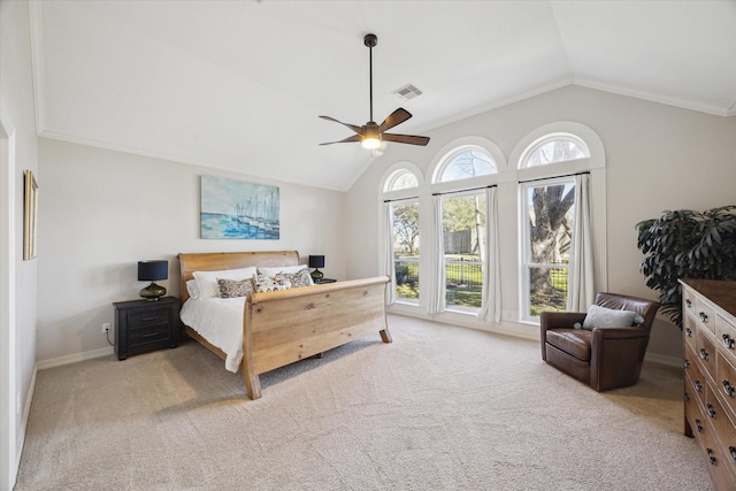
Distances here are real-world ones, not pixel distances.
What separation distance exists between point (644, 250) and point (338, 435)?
3.50m

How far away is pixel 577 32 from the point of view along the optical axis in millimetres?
2816

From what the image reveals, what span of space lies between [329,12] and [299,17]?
301 millimetres

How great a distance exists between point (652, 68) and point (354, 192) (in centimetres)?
485

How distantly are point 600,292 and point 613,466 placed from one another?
2301 millimetres

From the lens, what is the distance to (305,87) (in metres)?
3.98

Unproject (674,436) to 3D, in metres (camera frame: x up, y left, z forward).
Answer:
(-1.33, -2.14, 2.08)

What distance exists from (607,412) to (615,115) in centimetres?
336

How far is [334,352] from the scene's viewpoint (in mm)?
3801

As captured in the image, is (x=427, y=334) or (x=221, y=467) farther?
(x=427, y=334)

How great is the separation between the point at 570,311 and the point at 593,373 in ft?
4.32

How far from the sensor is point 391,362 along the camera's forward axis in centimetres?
344

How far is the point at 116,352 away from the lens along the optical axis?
11.8ft

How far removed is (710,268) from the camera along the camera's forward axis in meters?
2.58

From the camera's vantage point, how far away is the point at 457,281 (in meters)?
5.16

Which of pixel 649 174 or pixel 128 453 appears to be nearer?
pixel 128 453

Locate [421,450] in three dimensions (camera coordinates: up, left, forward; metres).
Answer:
(-1.37, -0.36, 1.99)

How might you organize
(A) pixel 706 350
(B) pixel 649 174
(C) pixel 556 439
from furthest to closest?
(B) pixel 649 174 > (C) pixel 556 439 > (A) pixel 706 350

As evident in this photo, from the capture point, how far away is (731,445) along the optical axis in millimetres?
1357

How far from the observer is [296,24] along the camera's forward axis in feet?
9.43

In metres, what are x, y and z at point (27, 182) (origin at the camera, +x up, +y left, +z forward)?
(0.49, 2.64, 2.31)

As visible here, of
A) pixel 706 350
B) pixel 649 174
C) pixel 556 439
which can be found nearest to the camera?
pixel 706 350
